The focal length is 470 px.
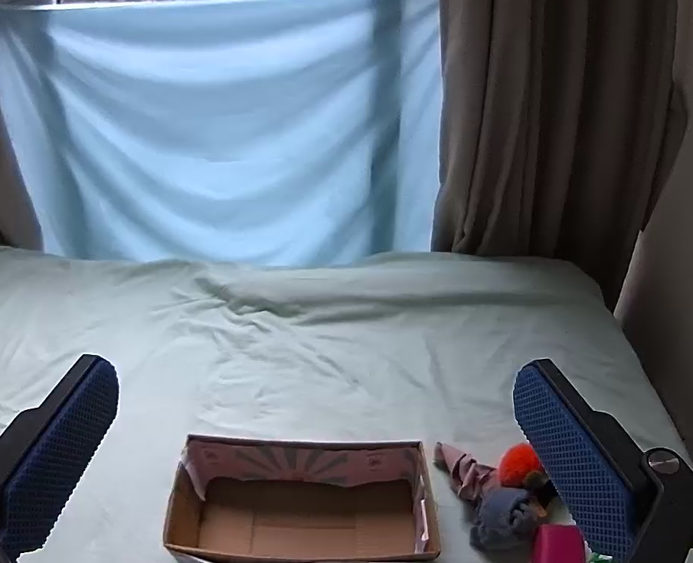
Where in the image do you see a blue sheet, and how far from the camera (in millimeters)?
(227, 141), 1114 millimeters

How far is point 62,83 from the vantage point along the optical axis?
0.999 m

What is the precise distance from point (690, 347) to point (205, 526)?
3.113 ft

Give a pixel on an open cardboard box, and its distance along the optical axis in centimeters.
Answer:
[303,516], 60.3 centimeters

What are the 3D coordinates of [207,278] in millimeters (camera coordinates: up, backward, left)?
(3, -1012, 306)

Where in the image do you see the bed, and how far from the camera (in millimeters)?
(242, 340), 897 millimeters

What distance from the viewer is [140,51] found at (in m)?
0.975

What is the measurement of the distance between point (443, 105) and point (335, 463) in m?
0.712

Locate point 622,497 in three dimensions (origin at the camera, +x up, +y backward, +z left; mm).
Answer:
(-41, -69, -51)

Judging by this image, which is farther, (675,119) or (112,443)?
(675,119)

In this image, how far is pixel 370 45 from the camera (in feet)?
3.291

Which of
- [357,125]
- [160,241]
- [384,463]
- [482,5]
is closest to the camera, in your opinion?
[384,463]

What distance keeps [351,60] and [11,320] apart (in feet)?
3.311

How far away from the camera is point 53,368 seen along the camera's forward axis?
2.574 ft

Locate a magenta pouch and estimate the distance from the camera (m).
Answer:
(556, 558), 0.498 m

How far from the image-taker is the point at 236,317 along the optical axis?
37.04 inches

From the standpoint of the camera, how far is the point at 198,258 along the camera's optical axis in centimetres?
129.4

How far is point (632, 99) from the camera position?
0.830 metres

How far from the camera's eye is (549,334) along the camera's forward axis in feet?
3.013

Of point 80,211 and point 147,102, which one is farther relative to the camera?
point 80,211

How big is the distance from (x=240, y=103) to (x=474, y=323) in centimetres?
74.3
